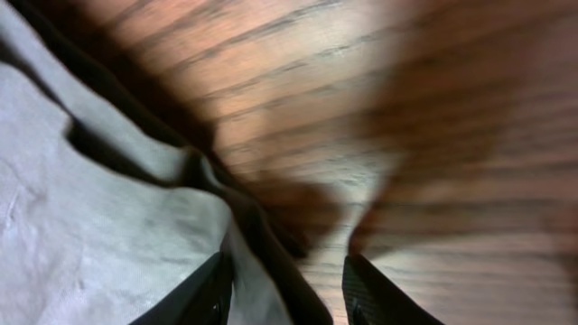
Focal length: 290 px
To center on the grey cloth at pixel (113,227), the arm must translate left.
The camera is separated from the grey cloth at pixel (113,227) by 12.6 cm.
